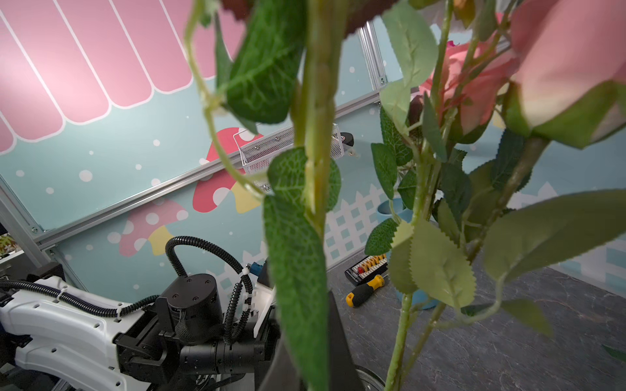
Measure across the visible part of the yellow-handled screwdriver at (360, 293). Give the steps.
Physical size ≈ 10.8 cm
Edges: (348, 304), (381, 276)
Apparent size = √((381 − 348)² + (304 − 276)²) = 43 px
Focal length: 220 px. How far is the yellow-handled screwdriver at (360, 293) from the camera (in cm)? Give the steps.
Distance = focal length × physical size ÷ apparent size = 220 × 10.8 ÷ 43 = 55.3 cm
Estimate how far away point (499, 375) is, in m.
0.329
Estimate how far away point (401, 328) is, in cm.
15.3
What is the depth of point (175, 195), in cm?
61.1
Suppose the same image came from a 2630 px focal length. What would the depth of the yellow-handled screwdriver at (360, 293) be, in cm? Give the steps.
Distance = focal length × physical size ÷ apparent size = 2630 × 10.8 ÷ 43 = 660.6 cm
